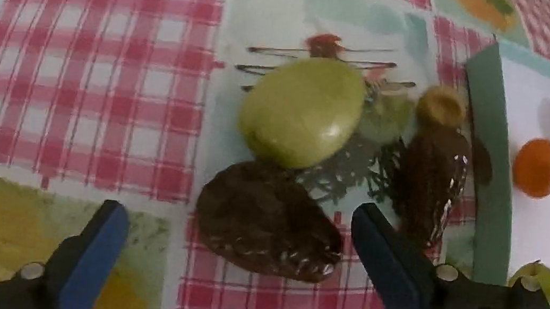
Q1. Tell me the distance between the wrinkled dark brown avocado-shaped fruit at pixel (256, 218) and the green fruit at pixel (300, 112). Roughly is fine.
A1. 4 centimetres.

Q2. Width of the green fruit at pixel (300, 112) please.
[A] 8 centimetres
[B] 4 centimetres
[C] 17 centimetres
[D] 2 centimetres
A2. [B]

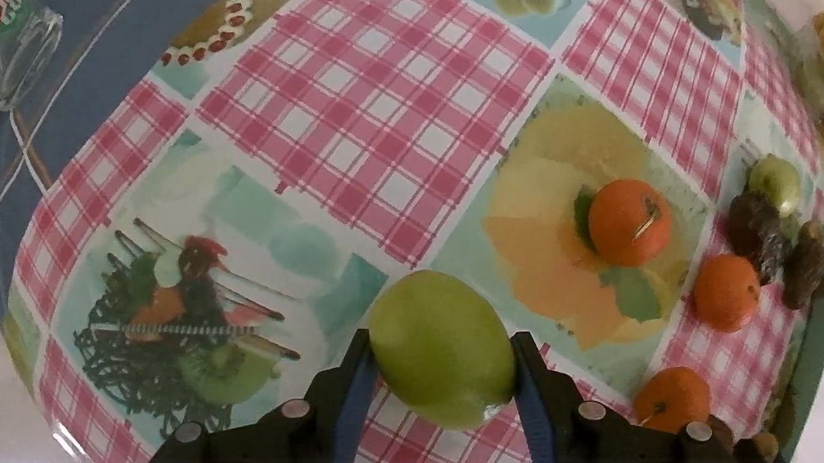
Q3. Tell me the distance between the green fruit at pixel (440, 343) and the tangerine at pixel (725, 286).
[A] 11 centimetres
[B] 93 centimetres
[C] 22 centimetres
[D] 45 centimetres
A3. [A]

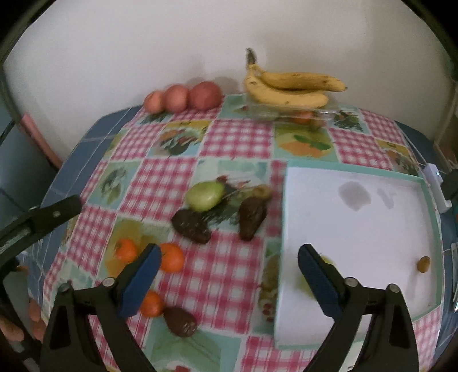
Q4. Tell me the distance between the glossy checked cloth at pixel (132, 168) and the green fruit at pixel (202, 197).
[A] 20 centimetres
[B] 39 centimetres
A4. [A]

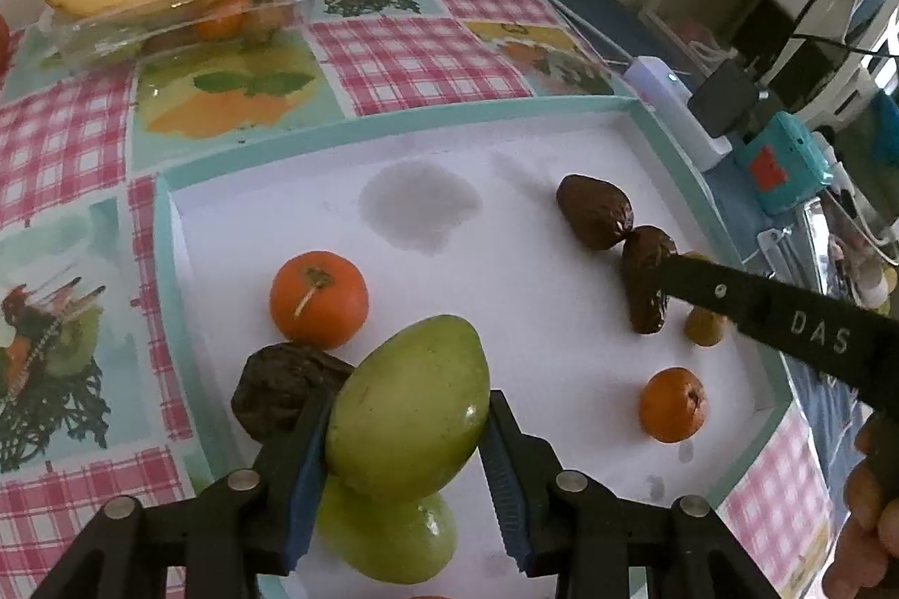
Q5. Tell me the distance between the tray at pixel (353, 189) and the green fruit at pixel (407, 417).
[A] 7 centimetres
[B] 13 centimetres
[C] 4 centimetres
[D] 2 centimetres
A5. [B]

